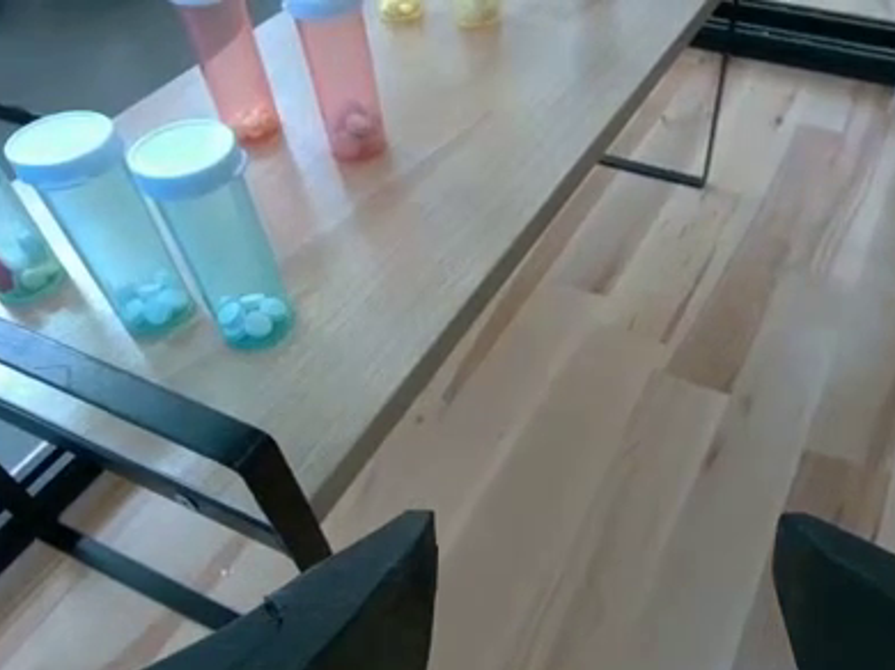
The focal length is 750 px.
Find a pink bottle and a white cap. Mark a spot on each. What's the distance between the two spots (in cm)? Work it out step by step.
Pink bottle: pixel (327, 35), depth: about 24.9 cm
White cap: pixel (184, 159), depth: about 19.2 cm
Offset across the image: about 6.5 cm
Depth offset = 24.9 - 19.2 = 5.7 cm
Distance = sqrt(offset across the image^2 + depth offset^2) = sqrt(6.5^2 + 5.7^2) = 8.6 cm
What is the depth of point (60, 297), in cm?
23.9
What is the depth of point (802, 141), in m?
0.555
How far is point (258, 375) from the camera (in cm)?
21.8
